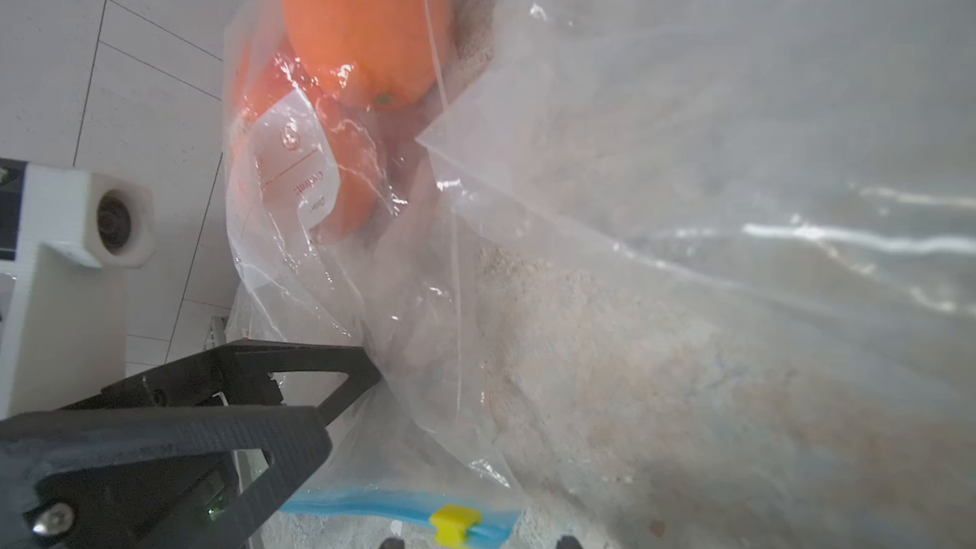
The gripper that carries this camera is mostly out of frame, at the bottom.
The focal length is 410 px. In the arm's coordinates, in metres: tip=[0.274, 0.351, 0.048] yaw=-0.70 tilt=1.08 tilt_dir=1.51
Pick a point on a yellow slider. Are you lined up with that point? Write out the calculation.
Yellow slider: at (454, 527)
Where the gripper would land if it went straight down: (583, 529)
Error right in the image: about -0.029 m
Error up in the image: about -0.001 m
Image right, in the arm's axes = (cos(yaw), sin(yaw)) = (cos(-0.70), sin(-0.70)) = (0.765, -0.644)
Image up, in the arm's axes = (-sin(yaw), cos(yaw)) = (0.644, 0.765)
Move = error right * image right + error up * image up = -0.029 * (0.765, -0.644) + (-0.001) * (0.644, 0.765) = (-0.023, 0.018) m
Target = tip + move = (0.274, 0.351) + (-0.023, 0.018) = (0.251, 0.369) m
Distance to move = sqrt((-0.023)^2 + 0.018^2) = 0.029 m
Lined up (within 0.02 m)? 0.029 >= 0.02, so no
